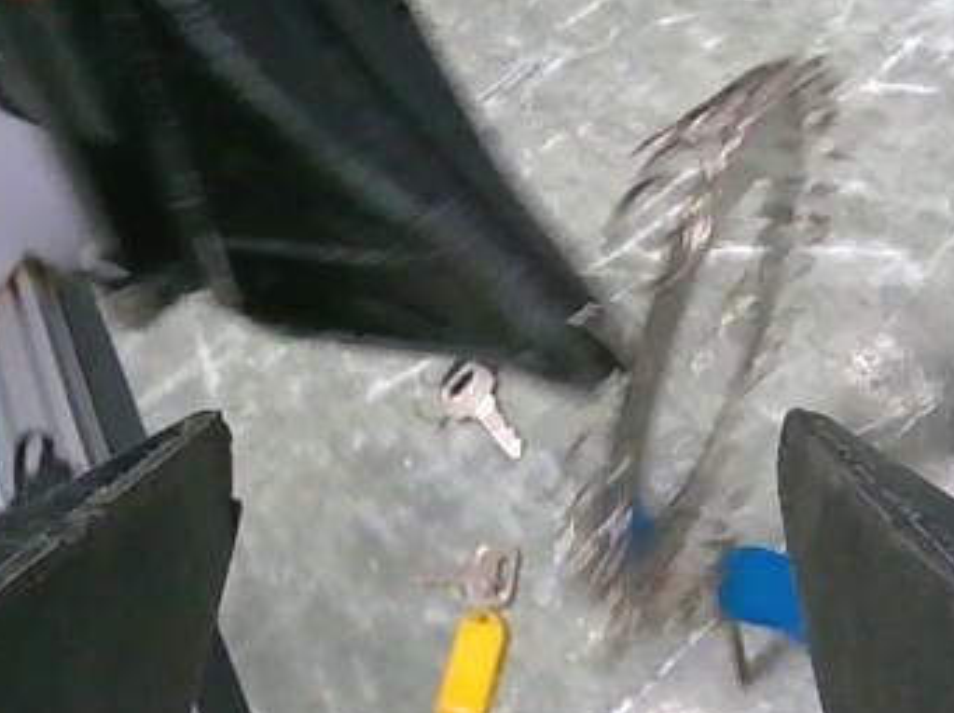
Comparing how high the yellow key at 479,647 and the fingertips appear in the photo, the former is lower.
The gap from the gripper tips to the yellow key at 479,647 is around 27.5 centimeters.
